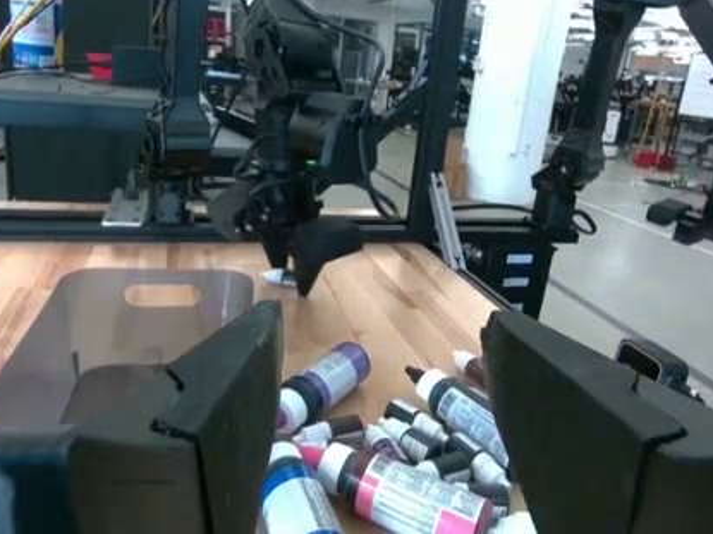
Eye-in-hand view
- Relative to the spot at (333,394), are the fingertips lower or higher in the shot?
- The fingertips are higher in the shot.
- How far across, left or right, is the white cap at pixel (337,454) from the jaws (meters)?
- It comes to 0.010 meters to the left.
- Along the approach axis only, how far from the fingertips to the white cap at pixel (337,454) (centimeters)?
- Looks like 16.5 centimeters.
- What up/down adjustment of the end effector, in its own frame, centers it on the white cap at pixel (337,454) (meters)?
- It's 0.180 meters down in the gripper's frame.
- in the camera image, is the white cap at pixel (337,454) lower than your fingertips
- Yes.
